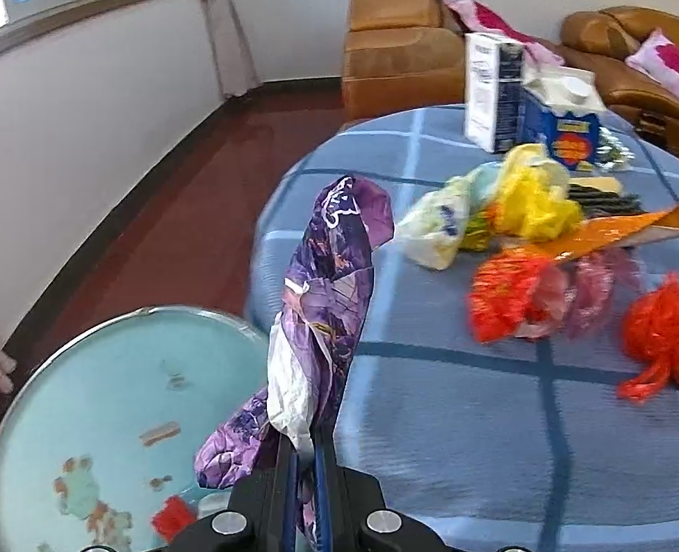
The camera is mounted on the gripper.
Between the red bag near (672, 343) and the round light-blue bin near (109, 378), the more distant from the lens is the round light-blue bin.
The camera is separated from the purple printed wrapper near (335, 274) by 14.0 centimetres.
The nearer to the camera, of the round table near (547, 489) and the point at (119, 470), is the round table near (547, 489).
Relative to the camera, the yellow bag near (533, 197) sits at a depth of 24.1 centimetres.
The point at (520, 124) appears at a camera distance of 43.4 centimetres.
